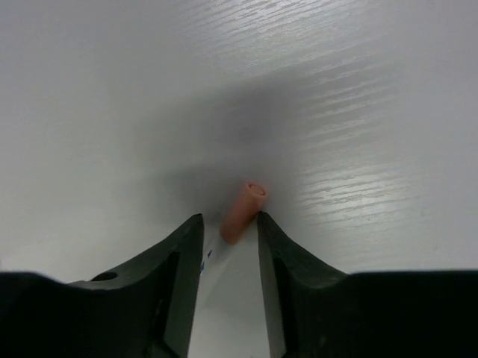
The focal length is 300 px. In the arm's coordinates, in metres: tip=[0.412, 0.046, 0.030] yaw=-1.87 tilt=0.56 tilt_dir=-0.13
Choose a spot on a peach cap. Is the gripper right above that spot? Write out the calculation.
Peach cap: at (251, 199)
Spot straight below the gripper: (230, 218)
Offset right in the picture ≈ 0.011 m
Offset up in the picture ≈ 0.012 m
Picture right, in the arm's axes = (cos(yaw), sin(yaw)) = (cos(-1.87), sin(-1.87)) = (-0.295, -0.956)
Picture up, in the arm's axes = (-sin(yaw), cos(yaw)) = (0.956, -0.295)
Move = offset right × picture right + offset up × picture up = 0.011 × (-0.295, -0.956) + 0.012 × (0.956, -0.295) = (0.008, -0.014) m
New position = tip + move = (0.412, 0.046) + (0.008, -0.014) = (0.420, 0.032) m
Distance to move = √(0.008² + (-0.014)²) = 0.016 m
Lined up (within 0.02 m)? 0.016 < 0.02, so yes
